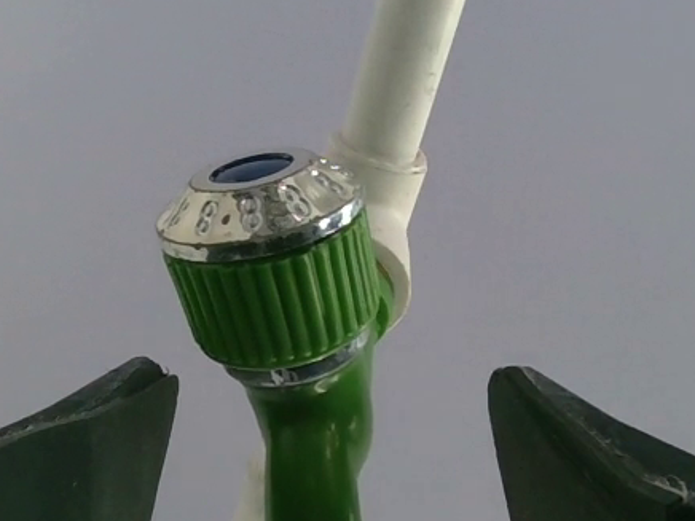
When you look at this photo, can you tell me which of the two, the spot at pixel 675,456 or the green faucet at 300,372, is positioned farther away from the camera that took it?
The green faucet at 300,372

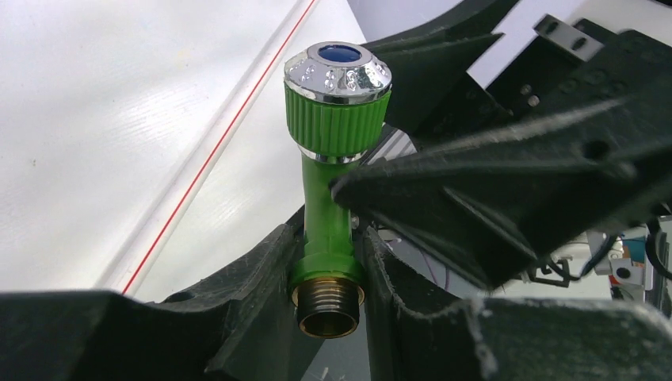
When you look at this photo, can you tell me which of the two, the spot at pixel 301,255 or the spot at pixel 46,160, is positioned farther away from the camera that took it?
The spot at pixel 46,160

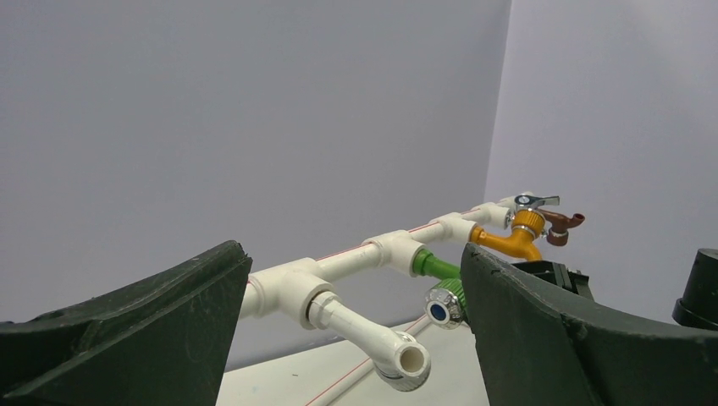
When you look at this photo, can you tell me which of the two, the green faucet at 441,269 or the white faucet at 373,339, is positioned farther away from the camera that took it?
The green faucet

